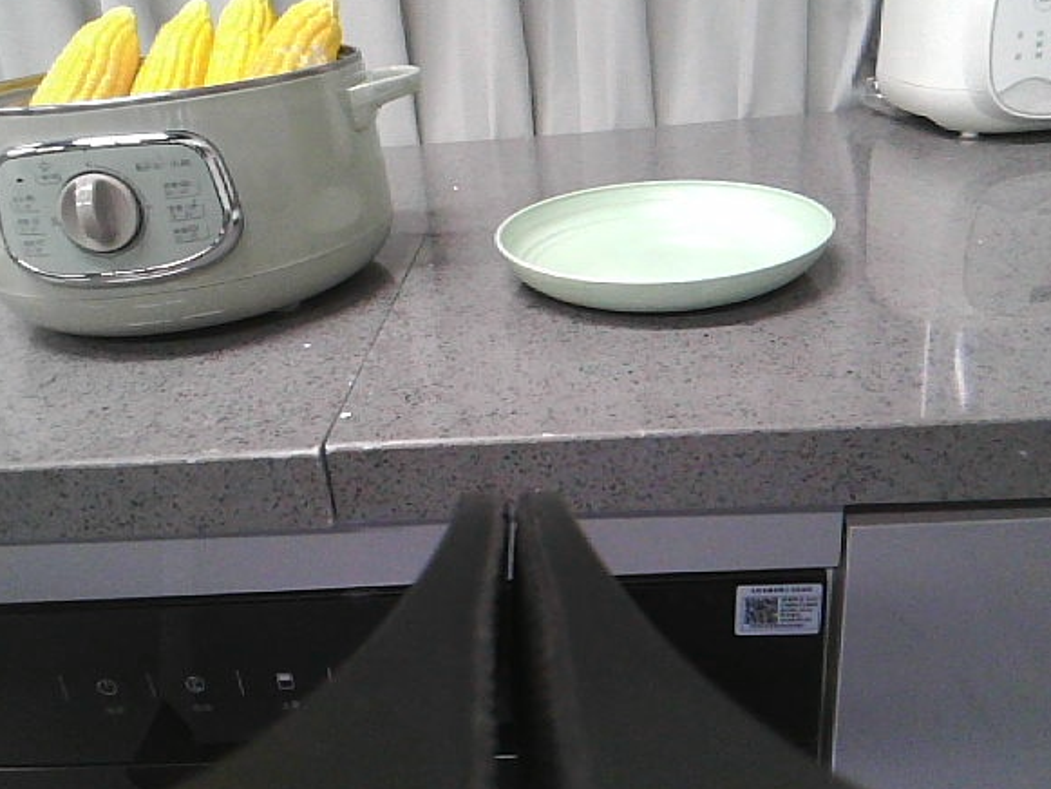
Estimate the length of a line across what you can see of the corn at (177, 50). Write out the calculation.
Actual size: about 4.2 cm
Edges: (153, 40), (208, 64)
Apparent size = sqrt((208 - 153)^2 + (64 - 40)^2) = 60 px
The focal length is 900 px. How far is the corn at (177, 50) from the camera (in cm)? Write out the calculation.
Depth = focal length * actual size / apparent size = 900 * 4.2 / 60 = 63.0 cm
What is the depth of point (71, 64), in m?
0.565
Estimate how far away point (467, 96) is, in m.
0.960
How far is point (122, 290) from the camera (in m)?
0.465
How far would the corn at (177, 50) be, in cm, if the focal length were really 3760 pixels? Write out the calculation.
Depth = focal length * actual size / apparent size = 3760 * 4.2 / 60 = 263.2 cm
